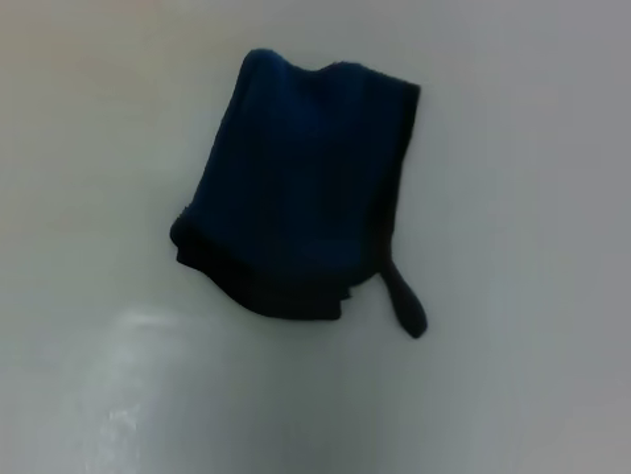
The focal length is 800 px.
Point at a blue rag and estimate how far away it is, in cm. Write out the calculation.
Location: (302, 186)
Edges: (293, 319), (328, 65)
Size in pixels = √((328 − 293)² + (319 − 65)²) = 256 px
Physical size ≈ 13.3 cm
Distance from the camera = focal length × physical size ÷ size in pixels = 800 × 13.3 ÷ 256 = 41.6 cm
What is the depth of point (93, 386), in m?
0.391
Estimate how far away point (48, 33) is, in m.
0.409
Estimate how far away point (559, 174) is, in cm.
42.6
